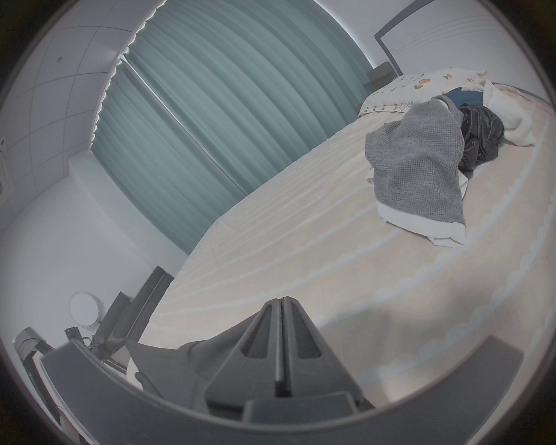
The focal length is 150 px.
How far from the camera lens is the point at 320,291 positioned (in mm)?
205

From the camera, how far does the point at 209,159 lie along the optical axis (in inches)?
53.82

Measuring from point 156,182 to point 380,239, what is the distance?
2.238 m

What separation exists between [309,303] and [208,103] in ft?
5.219

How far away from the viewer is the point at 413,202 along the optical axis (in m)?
0.155

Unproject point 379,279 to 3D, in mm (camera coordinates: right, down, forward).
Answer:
(126, 71, 160)

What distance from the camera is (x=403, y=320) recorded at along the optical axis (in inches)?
4.26

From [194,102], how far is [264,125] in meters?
0.716

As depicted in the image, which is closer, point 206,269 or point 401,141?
point 401,141

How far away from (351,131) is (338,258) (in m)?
0.778

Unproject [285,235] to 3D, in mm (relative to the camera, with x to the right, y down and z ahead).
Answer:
(17, 33, 383)

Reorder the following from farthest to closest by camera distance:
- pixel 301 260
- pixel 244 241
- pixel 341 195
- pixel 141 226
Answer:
1. pixel 141 226
2. pixel 244 241
3. pixel 341 195
4. pixel 301 260

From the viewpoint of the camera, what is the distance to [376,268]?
0.172 m

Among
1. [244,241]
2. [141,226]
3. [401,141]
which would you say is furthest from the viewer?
[141,226]

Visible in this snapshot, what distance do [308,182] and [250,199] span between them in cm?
59.9

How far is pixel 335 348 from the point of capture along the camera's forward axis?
0.439 feet

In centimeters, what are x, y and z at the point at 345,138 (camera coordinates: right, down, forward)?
(33.6, -42.0, 65.6)

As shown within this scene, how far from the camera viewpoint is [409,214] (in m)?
0.161

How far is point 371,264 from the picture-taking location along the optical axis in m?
0.181

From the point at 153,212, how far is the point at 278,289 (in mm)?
2413

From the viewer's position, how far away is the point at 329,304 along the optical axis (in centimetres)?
18.0

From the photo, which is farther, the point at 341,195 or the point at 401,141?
the point at 341,195

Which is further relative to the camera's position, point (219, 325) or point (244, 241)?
point (244, 241)
